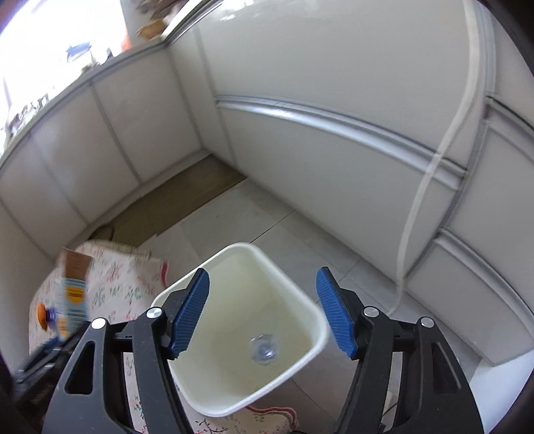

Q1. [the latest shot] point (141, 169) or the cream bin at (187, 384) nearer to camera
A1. The cream bin at (187, 384)

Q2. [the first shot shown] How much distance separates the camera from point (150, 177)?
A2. 972 mm

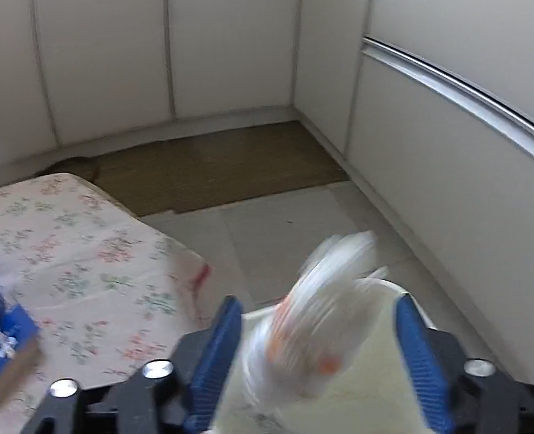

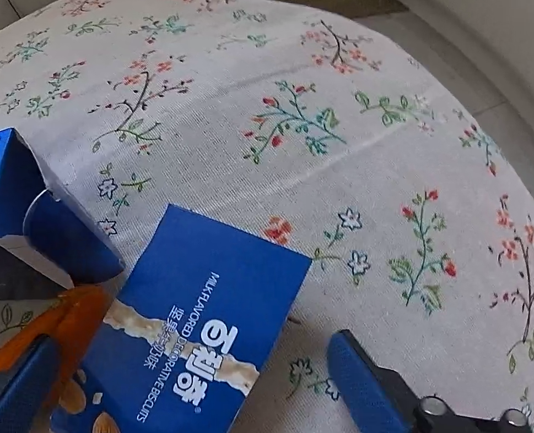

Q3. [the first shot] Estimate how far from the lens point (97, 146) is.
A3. 693 mm

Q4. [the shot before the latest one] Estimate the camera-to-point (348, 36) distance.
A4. 686 mm

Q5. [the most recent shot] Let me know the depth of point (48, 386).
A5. 79 mm

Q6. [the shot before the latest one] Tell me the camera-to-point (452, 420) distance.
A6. 57 mm

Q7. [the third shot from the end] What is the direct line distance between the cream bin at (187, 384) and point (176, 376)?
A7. 24 mm

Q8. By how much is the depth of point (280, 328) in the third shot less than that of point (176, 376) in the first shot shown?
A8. 106 mm

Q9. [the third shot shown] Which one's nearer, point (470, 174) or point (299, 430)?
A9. Point (299, 430)

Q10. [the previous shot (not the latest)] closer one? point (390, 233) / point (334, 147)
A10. Point (390, 233)

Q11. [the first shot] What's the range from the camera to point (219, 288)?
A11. 361 mm

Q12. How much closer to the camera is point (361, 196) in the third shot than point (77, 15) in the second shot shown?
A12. 567 mm

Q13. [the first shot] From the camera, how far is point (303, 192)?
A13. 534 mm

